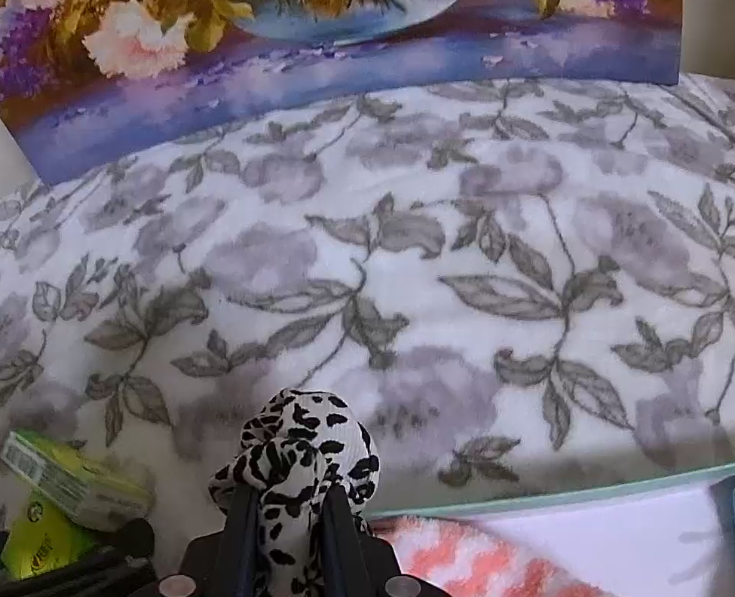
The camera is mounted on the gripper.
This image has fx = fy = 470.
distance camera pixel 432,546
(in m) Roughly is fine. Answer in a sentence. From the viewpoint of this photo, pixel 432,546 is 0.14 m away.
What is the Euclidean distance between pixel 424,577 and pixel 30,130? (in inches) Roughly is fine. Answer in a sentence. In the real scene, pixel 424,577 and pixel 30,130 are separated by 17 in, point to point.
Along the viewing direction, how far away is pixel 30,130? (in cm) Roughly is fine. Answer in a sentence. Along the camera's viewing axis, pixel 30,130 is 31 cm out.
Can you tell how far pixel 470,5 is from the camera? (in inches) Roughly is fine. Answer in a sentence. The range from the camera to pixel 470,5 is 11 in.
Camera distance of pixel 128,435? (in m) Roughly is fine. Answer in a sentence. From where the picture was taken, pixel 128,435 is about 0.21 m away.
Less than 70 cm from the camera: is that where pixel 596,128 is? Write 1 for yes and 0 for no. 1
